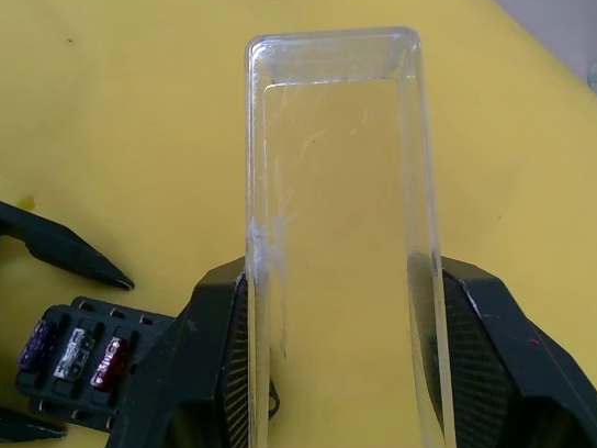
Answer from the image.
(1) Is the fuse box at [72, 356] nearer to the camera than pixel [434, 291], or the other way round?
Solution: Pixel [434, 291].
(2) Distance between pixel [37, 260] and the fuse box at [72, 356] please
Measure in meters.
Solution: ~0.062 m.
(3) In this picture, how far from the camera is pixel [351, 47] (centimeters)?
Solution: ~10.1 cm.
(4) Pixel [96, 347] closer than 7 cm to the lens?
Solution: No.
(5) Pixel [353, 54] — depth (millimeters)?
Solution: ~101 mm.
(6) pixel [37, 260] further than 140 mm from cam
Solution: Yes.
